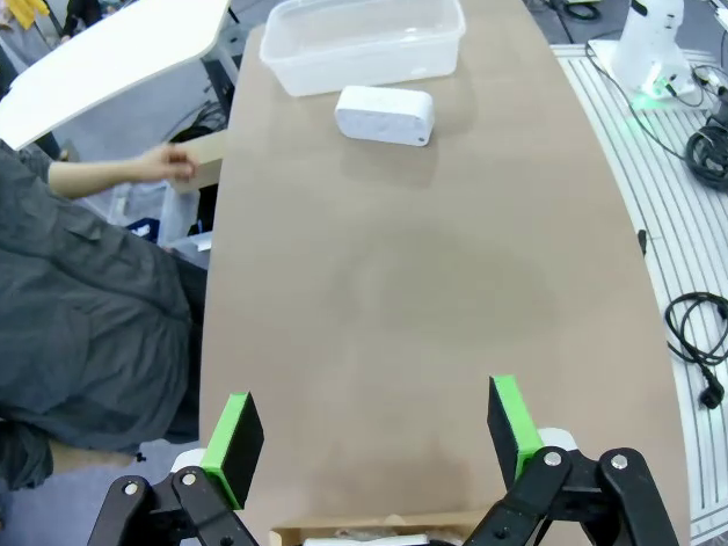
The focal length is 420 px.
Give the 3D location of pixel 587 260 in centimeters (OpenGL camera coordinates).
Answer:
(28.4, 1.7, -48.6)

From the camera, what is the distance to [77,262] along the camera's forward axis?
47.6 cm

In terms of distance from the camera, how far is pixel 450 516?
376mm

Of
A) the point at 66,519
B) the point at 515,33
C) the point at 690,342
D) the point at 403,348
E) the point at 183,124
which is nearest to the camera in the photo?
the point at 403,348

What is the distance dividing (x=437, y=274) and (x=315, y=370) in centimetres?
19.0

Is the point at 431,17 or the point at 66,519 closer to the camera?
the point at 431,17

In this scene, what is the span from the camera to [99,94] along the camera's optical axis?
891 mm

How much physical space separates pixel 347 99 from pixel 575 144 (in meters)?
0.345

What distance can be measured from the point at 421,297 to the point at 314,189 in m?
0.226

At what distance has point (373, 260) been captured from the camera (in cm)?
53.9

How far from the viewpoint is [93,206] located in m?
1.751

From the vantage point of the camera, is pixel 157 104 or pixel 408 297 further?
pixel 157 104

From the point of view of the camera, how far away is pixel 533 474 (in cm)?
8.5

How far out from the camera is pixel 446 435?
0.439m

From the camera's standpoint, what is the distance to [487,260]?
51.2 cm

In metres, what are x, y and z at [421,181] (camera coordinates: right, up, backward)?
(0.080, 0.128, -0.574)

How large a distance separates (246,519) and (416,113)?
0.565 m

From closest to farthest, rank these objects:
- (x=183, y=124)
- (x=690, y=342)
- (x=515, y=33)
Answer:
(x=690, y=342), (x=515, y=33), (x=183, y=124)

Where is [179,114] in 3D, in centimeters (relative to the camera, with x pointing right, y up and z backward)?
(-107.8, 92.7, -217.9)

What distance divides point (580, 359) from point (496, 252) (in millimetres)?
170

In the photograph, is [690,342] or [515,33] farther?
[515,33]

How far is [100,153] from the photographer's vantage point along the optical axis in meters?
2.238

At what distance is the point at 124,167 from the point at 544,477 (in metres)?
0.781
